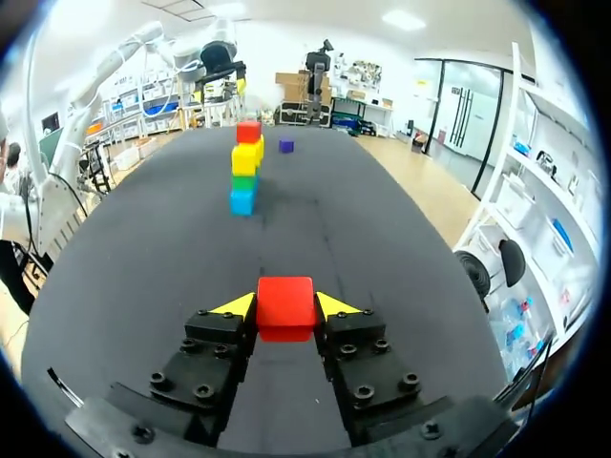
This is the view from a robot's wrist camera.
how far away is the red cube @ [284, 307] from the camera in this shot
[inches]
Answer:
3.6
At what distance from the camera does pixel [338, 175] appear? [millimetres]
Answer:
419
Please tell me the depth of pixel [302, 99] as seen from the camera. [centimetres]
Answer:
334.1
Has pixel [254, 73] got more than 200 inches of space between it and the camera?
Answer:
No
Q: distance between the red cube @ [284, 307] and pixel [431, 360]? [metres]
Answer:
0.178
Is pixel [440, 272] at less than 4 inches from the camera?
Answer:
No
